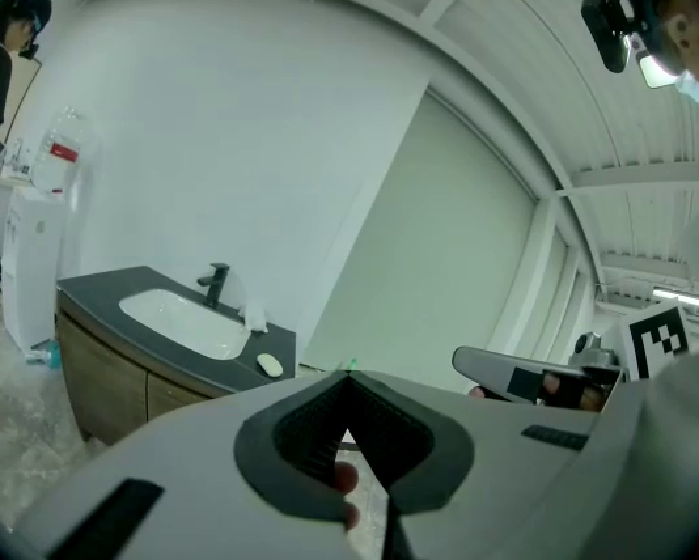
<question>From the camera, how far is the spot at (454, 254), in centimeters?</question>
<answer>126.7 centimeters</answer>
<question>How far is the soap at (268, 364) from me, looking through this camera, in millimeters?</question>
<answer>527 millimeters</answer>
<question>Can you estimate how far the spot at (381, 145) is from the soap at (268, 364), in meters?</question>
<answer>1.038 meters</answer>
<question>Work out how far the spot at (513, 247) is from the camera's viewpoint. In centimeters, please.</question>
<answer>146.0 centimeters</answer>
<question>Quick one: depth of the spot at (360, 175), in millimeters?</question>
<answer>850 millimeters</answer>
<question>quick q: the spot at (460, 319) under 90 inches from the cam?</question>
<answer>Yes</answer>
